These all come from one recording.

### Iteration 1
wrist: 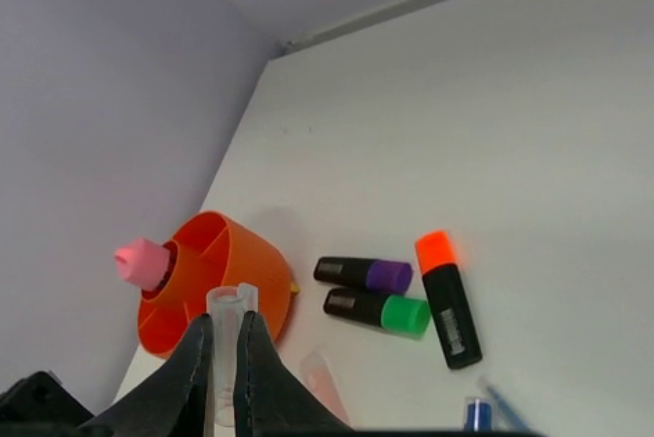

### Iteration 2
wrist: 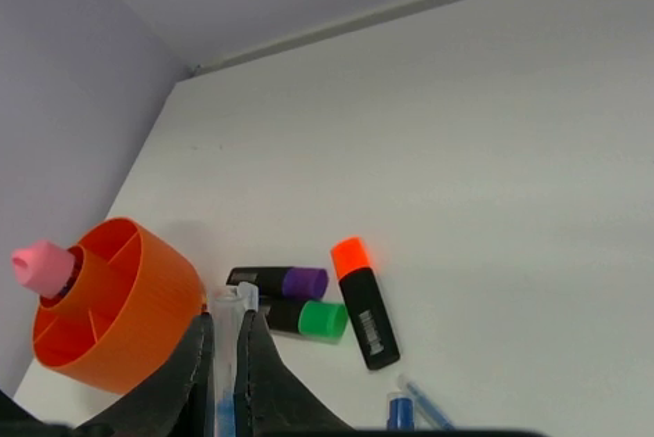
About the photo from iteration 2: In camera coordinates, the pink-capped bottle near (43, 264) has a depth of forty-three centimetres.
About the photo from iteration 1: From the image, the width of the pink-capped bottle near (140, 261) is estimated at five centimetres.
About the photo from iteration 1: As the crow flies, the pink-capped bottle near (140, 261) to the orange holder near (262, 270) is eleven centimetres.
